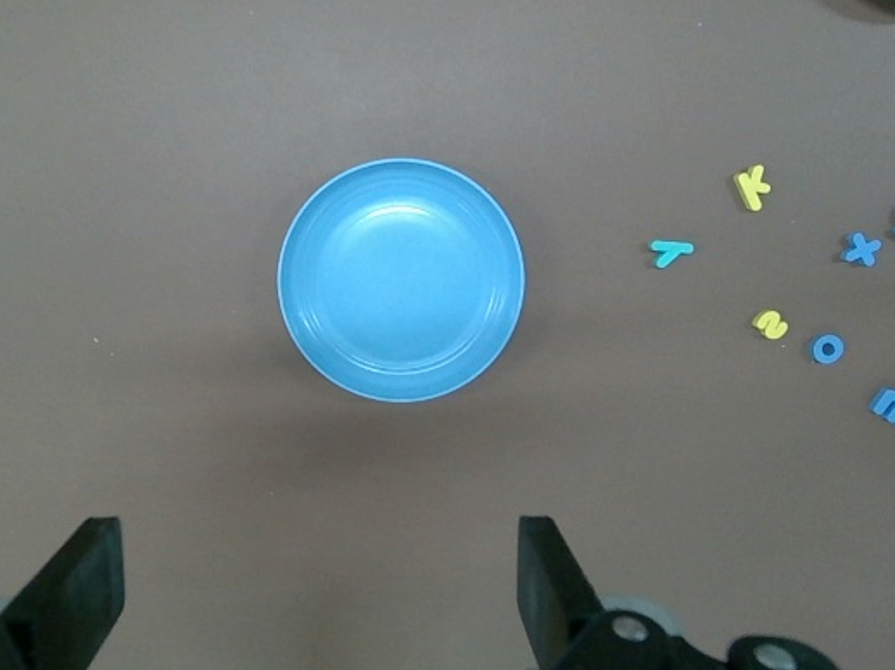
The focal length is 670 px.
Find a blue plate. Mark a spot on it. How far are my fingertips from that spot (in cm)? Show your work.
Where the fingertips would meet: at (322, 531), depth: about 16.4 cm
Blue plate: at (399, 263), depth: about 55.3 cm
Ahead = object depth - fingertip depth = 55.3 - 16.4 = 38.9 cm
Right of the fingertips: about 3.9 cm
Down from the fingertips: about -7.5 cm
Total distance = sqrt(ahead^2 + right^2 + down^2) = sqrt(38.9^2 + 3.9^2 + (-7.5)^2) = 39.8 cm
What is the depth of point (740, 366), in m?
0.566
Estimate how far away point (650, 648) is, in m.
0.099
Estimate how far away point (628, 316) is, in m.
0.563
